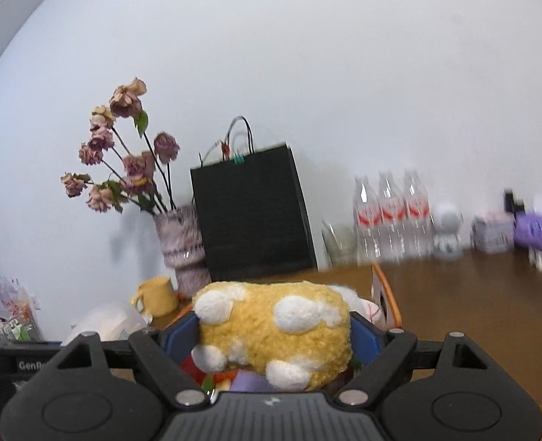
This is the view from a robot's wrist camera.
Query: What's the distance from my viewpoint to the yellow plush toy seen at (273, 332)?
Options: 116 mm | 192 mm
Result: 116 mm
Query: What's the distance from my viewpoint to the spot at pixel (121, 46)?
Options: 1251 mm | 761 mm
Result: 761 mm
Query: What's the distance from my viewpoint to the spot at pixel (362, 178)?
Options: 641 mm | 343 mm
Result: 641 mm
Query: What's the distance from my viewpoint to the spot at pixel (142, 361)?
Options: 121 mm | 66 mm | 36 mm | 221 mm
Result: 66 mm
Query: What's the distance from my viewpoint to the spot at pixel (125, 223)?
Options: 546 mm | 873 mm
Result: 873 mm
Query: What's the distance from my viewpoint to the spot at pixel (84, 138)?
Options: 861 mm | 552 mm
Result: 861 mm
